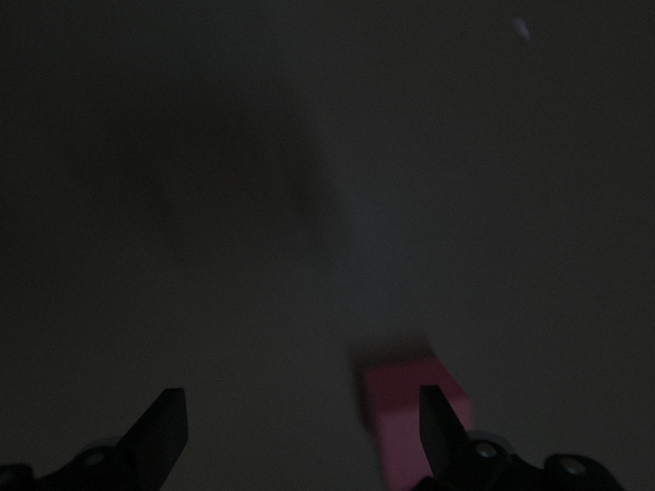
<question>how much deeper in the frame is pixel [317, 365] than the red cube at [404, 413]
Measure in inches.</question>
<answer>1.9</answer>
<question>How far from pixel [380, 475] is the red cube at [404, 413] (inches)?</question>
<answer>4.4</answer>
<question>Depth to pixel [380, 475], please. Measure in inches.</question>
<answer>12.8</answer>
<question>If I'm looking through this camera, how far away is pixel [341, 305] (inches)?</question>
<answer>11.6</answer>
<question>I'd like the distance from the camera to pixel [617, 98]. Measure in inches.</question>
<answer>11.1</answer>
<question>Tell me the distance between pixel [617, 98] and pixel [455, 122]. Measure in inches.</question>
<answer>4.8</answer>
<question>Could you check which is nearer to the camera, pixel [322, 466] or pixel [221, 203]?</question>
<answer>pixel [221, 203]</answer>
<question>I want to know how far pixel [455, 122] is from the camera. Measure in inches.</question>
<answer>10.8</answer>
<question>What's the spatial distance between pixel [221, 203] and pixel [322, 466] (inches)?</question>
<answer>8.9</answer>
